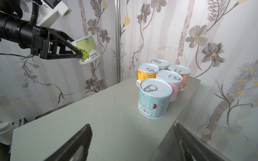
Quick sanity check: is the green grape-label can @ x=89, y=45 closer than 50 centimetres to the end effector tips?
yep
